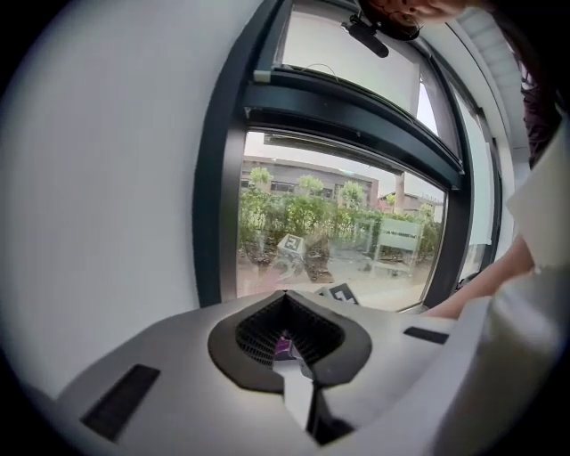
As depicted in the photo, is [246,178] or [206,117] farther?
[246,178]

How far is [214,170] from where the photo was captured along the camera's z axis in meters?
0.17

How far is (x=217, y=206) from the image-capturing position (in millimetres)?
177

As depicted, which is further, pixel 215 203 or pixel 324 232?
pixel 324 232

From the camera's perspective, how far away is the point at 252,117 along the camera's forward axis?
0.25 metres

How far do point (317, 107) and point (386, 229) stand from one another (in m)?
0.43

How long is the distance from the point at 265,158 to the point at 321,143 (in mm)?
151

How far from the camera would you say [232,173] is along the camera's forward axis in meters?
0.21

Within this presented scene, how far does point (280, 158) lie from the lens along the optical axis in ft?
1.07

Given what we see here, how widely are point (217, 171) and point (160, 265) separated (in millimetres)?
141

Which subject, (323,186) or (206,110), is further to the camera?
(323,186)

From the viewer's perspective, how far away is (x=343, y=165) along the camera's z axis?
343mm

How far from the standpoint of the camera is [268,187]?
0.34 metres

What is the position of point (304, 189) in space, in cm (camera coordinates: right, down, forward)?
(5.4, -10.0, 35.1)

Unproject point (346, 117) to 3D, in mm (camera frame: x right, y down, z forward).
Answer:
(129, -228, 220)

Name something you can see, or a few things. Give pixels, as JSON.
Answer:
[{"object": "window glass", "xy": [329, 240]}, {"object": "small purple fleck", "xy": [283, 345]}, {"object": "pale sleeve", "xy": [534, 223]}]

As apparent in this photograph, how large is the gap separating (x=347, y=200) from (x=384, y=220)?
0.17m

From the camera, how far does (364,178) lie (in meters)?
0.36
